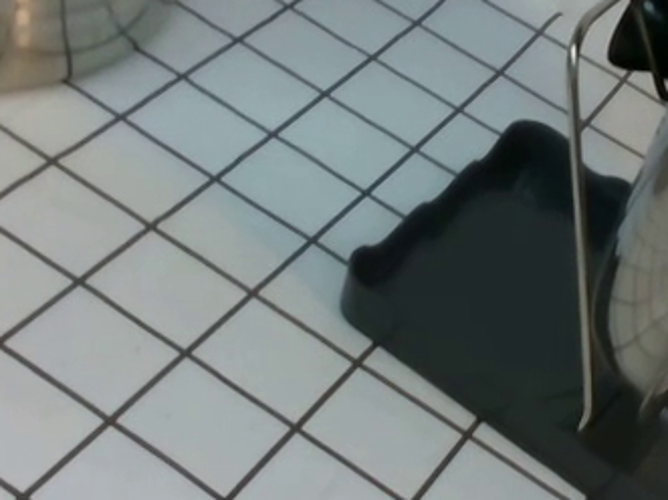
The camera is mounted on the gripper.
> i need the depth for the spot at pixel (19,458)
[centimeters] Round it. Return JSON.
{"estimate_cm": 39}
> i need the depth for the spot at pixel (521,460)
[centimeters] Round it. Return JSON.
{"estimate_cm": 43}
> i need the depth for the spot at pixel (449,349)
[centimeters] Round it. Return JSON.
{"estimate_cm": 44}
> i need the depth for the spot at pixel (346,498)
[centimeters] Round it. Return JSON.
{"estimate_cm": 41}
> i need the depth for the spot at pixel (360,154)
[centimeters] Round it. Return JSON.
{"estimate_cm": 53}
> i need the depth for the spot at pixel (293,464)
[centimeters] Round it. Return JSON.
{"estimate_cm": 41}
